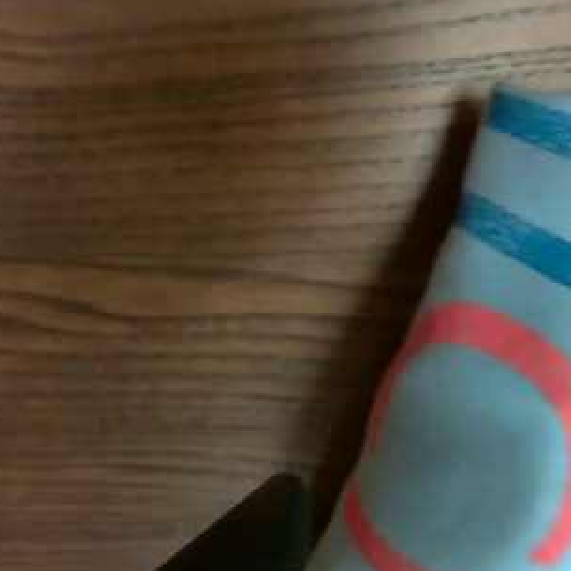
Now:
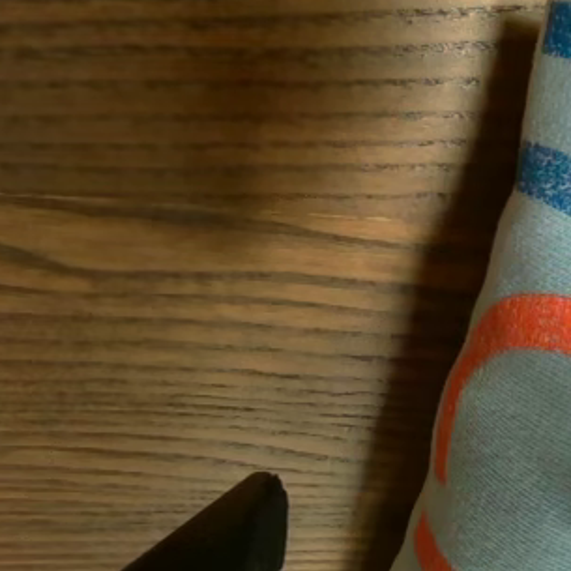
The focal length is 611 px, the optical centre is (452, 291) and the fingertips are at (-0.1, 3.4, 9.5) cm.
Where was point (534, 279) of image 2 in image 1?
[461, 292]
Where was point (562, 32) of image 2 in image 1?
[498, 113]
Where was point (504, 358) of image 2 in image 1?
[432, 351]
